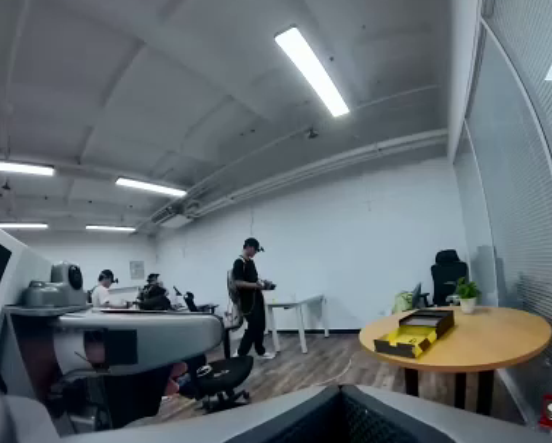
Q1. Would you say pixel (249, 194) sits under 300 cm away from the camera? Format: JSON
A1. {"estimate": false}

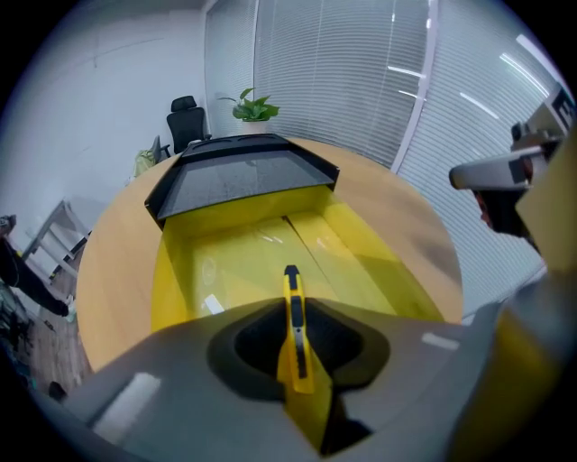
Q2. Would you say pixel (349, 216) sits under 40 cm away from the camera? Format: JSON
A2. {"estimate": true}

